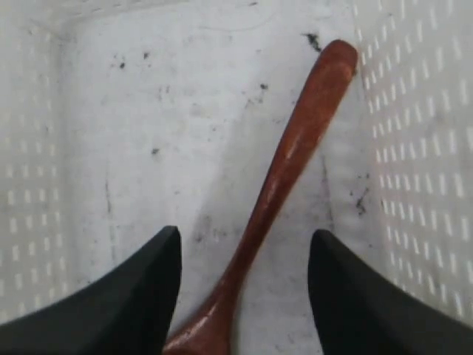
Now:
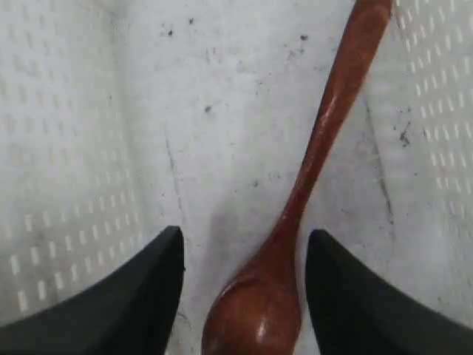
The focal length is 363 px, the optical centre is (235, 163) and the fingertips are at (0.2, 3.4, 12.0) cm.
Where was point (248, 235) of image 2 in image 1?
[184, 294]
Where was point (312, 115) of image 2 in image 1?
[266, 171]
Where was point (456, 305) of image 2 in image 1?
out of view
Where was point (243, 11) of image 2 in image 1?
[203, 50]
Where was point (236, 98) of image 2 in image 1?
[187, 143]
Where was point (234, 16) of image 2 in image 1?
[193, 55]
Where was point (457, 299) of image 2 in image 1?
out of view
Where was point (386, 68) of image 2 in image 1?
[348, 128]
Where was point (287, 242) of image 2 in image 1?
[225, 309]
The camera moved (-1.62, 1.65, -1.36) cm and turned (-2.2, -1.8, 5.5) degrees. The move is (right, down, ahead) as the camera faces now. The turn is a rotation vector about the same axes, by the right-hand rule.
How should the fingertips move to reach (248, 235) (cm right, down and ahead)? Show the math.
Match in image 1: (184, 294)
Lens distortion: small
Without the rotation = (184, 294) rotated by (2.2, 1.8, -5.5) degrees = (208, 282)
Disparity in y = 282 - 235 = 47 px
Pixels from centre = 282 - 163 = 119 px
Depth = (focal length * move down - pixels from centre * move ahead) / disparity = (363 * 1.65 - 119 * (-1.36)) / 47 = (598.95 - (-161.84)) / 47 = 760.79 / 47 = 16.2 cm
Right of the camera = (x - centre x) * depth / focal length = (248 - 235) * 16.2 / 363 = 0.6 cm
Down from the camera = (y - centre y) * depth / focal length = (235 - 163) * 16.2 / 363 = 3.2 cm
Offset = (right, down, depth) - fingertips = (0.6, 3.2, 16.2) - (0.2, 3.4, 12.0) = (0.4, -0.2, 4.2) cm
Is that point where the fingertips would close? no
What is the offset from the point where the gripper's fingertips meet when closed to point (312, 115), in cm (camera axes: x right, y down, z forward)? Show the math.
Match in image 1: (266, 171)
Lens distortion: small
Without the rotation = (266, 171) rotated by (2.2, 1.8, -5.5) degrees = (277, 154)
Disparity in y = 154 - 115 = 39 px
Pixels from centre = 154 - 163 = -9 px
Depth = (focal length * move down - pixels from centre * move ahead) / disparity = (363 * 1.65 - (-9) * (-1.36)) / 39 = (598.95 - 12.24) / 39 = 586.71 / 39 = 15.0 cm
Right of the camera = (x - centre x) * depth / focal length = (312 - 235) * 15.0 / 363 = 3.2 cm
Down from the camera = (y - centre y) * depth / focal length = (115 - 163) * 15.0 / 363 = -2.0 cm
Offset = (right, down, depth) - fingertips = (3.2, -2.0, 15.0) - (0.2, 3.4, 12.0) = (3.0, -5.4, 3.0) cm
Is that point where the fingertips would close? no
